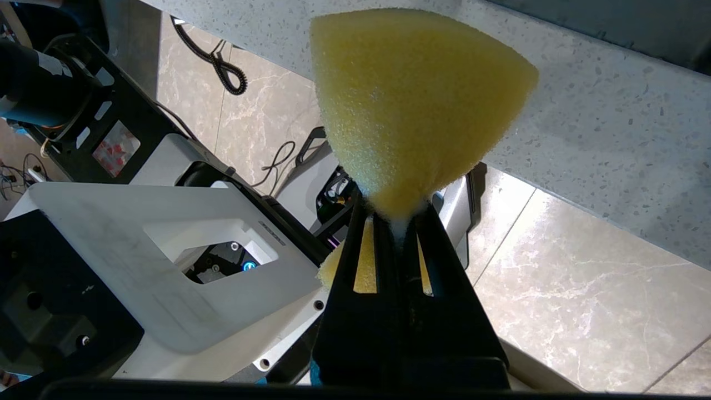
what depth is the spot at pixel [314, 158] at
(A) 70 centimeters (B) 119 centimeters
B
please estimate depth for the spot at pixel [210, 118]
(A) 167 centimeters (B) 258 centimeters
A
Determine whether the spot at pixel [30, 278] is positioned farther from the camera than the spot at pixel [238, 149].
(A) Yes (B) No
B
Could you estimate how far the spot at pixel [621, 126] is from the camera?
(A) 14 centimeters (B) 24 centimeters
B
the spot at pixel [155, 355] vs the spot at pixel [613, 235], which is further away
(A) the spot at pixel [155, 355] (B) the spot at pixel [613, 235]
B
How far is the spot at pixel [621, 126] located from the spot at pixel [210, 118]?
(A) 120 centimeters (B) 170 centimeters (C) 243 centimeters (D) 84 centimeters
B
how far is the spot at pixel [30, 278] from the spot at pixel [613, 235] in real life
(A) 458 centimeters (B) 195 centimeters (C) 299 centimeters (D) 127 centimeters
D
